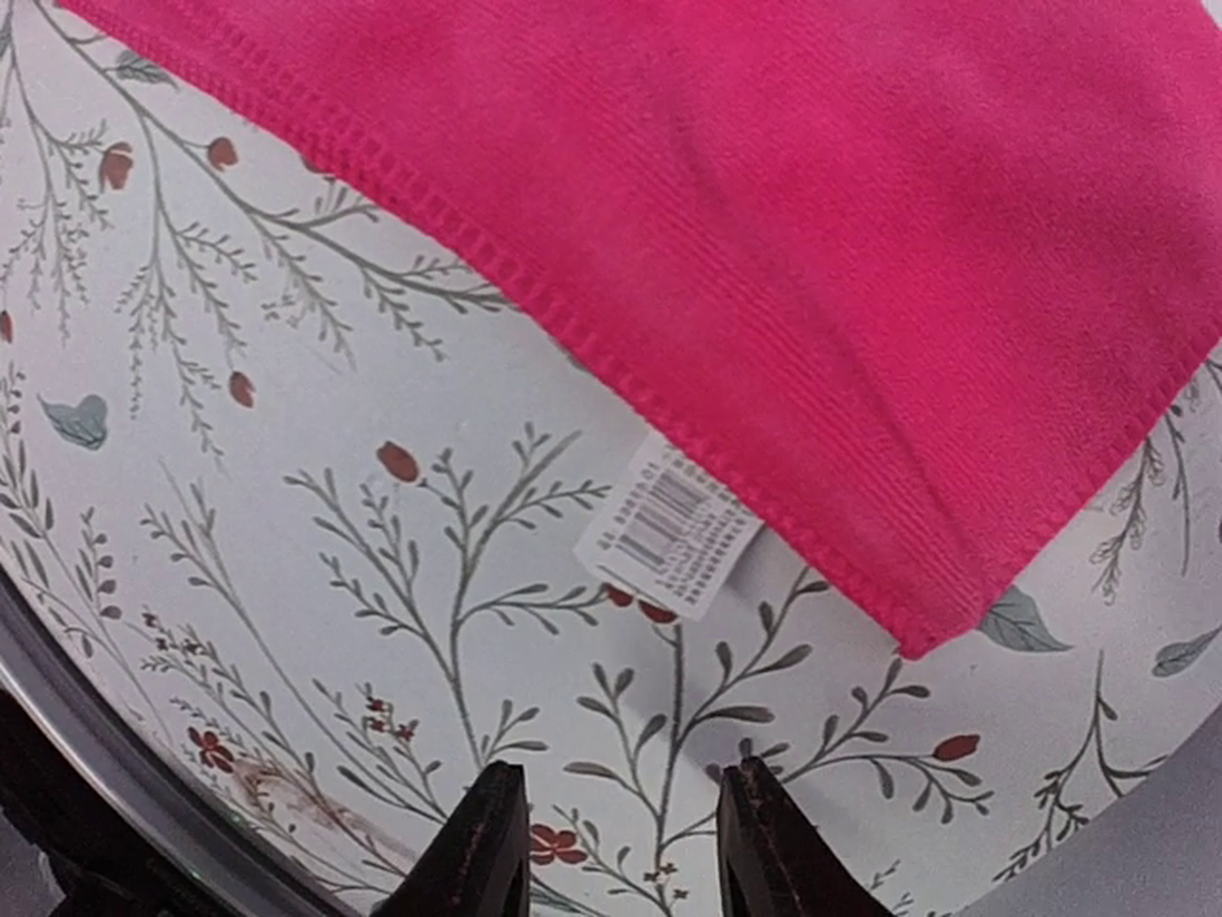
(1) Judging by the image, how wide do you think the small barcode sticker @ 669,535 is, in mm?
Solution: 24
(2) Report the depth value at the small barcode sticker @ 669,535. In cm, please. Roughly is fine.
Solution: 11
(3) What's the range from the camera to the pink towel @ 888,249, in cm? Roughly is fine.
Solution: 9
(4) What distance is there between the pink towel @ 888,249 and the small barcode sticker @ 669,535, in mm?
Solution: 58
